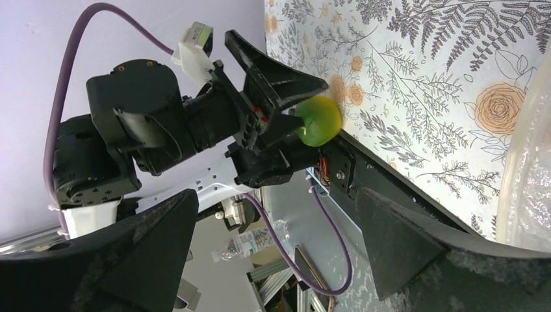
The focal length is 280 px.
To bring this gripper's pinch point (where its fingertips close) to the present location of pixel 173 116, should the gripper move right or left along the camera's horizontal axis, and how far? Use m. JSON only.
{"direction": "left", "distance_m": 0.088}

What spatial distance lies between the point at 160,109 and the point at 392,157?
0.857 ft

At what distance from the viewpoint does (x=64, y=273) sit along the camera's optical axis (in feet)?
0.191

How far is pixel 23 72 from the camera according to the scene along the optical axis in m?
0.518

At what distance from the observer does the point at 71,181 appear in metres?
0.250

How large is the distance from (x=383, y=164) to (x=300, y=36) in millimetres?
247

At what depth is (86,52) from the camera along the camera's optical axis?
541mm

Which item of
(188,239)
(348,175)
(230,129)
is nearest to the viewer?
(188,239)

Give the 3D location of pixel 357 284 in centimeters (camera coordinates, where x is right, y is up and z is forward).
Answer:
(14.4, -22.7, 50.6)

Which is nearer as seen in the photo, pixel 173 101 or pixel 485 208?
pixel 173 101

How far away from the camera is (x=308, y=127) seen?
0.407 m

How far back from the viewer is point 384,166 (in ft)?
1.160

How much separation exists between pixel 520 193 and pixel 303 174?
413 millimetres

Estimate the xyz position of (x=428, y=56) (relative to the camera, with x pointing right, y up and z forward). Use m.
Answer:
(0.138, 0.094, 0.256)

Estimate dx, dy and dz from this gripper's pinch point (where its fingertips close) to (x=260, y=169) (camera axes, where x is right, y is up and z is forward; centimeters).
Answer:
(-2.5, 0.2, 27.1)

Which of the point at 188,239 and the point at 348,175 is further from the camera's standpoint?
the point at 348,175

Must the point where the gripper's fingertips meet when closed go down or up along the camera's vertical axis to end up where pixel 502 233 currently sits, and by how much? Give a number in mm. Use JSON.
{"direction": "down", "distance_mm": 43}

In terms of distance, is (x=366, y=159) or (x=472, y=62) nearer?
(x=472, y=62)

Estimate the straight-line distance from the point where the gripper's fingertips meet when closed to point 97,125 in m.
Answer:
0.165

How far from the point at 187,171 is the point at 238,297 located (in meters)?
1.955

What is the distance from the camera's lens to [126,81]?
0.220 metres

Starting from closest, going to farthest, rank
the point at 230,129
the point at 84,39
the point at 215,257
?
1. the point at 230,129
2. the point at 84,39
3. the point at 215,257

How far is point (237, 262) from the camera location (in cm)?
241.5

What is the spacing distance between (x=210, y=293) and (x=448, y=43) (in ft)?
8.197

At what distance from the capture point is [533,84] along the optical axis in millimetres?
190

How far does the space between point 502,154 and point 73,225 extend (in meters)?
0.426

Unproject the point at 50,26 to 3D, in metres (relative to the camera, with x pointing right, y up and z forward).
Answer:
(-0.410, 0.238, 0.499)
